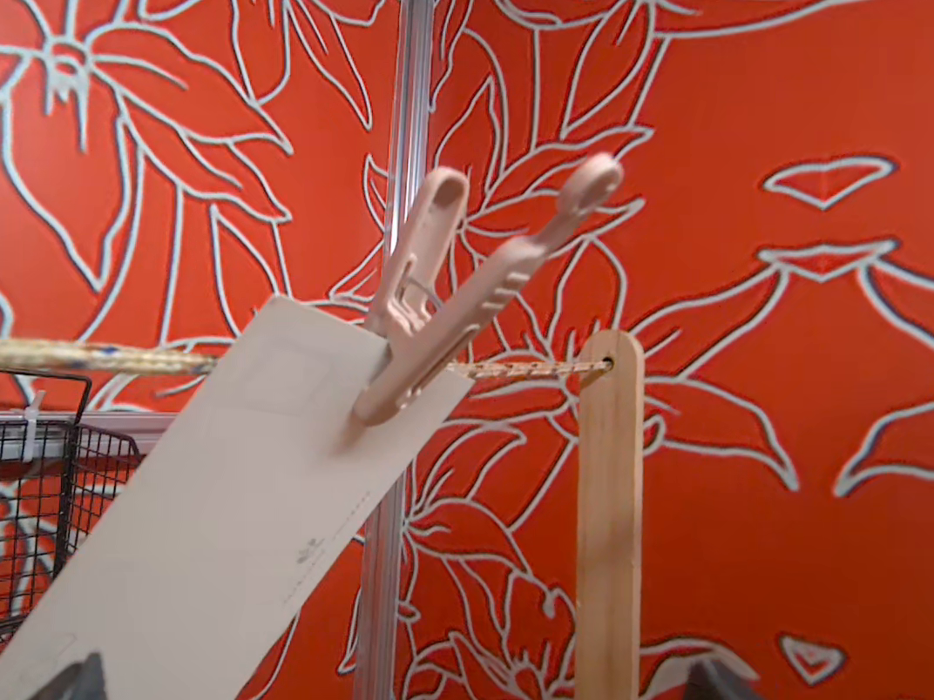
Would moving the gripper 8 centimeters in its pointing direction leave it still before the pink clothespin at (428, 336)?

no

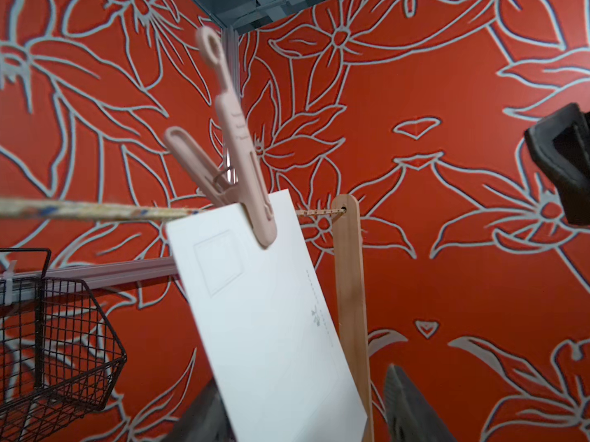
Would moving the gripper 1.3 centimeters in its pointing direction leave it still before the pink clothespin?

yes

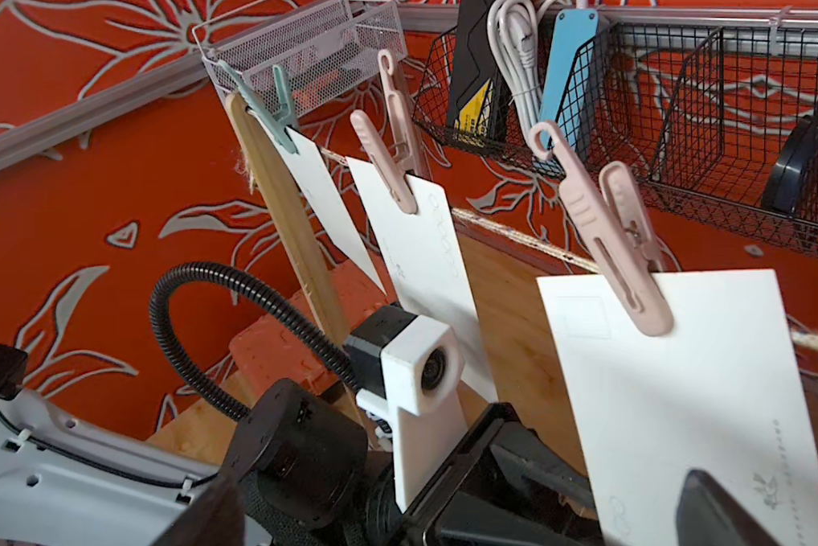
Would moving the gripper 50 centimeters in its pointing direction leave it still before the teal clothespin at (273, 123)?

no

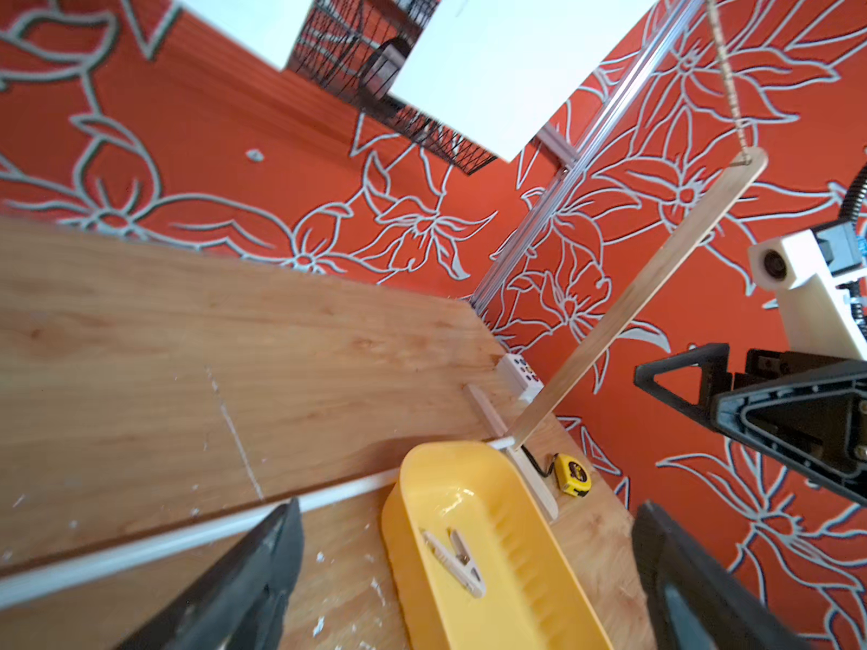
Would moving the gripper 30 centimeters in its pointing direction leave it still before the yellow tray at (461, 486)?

no

